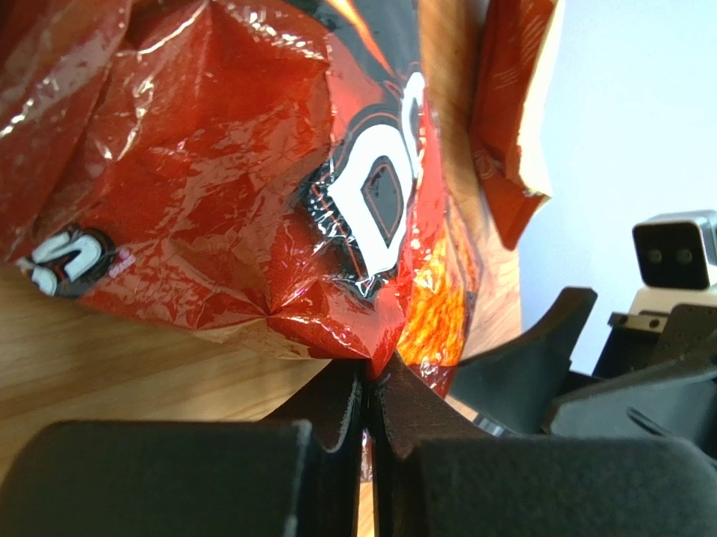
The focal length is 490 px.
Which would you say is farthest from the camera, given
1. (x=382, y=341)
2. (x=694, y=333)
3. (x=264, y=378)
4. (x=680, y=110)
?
(x=680, y=110)

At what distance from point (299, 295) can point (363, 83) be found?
0.047 metres

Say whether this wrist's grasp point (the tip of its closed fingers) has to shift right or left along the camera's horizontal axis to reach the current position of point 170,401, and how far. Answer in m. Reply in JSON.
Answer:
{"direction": "left", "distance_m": 0.054}

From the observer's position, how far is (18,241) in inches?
3.42

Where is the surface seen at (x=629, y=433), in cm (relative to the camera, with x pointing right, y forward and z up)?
(10.4, 18.1, -6.3)

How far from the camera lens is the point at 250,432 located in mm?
33

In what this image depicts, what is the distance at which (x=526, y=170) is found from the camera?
1.111ft

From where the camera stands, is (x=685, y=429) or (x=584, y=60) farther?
(x=584, y=60)

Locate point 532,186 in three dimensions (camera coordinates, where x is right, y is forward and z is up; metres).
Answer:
(0.130, 0.358, 0.061)

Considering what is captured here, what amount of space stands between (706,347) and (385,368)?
0.561 feet

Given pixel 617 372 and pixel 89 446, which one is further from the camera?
pixel 617 372

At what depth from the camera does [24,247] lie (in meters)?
0.088

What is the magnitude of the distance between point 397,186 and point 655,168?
588 mm

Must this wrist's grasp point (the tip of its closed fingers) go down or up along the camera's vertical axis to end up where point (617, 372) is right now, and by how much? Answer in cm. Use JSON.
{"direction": "down", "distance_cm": 3.8}

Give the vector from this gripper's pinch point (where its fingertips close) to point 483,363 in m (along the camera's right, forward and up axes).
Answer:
(0.064, 0.108, -0.031)

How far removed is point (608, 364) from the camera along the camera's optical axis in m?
0.273

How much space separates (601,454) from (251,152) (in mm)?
78

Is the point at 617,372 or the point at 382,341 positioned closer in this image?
the point at 382,341

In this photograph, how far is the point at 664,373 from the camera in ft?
0.625

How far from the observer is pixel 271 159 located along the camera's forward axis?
0.301 feet

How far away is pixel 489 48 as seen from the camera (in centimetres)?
42.5

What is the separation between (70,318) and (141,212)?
1.43 inches

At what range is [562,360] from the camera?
0.279 metres

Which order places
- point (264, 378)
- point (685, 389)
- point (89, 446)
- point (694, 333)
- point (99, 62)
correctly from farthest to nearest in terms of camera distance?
point (694, 333)
point (685, 389)
point (264, 378)
point (99, 62)
point (89, 446)

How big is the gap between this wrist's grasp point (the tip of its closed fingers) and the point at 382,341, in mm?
43

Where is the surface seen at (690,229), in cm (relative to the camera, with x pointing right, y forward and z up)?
(18.1, 25.9, 2.1)

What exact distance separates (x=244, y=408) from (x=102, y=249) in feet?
0.276
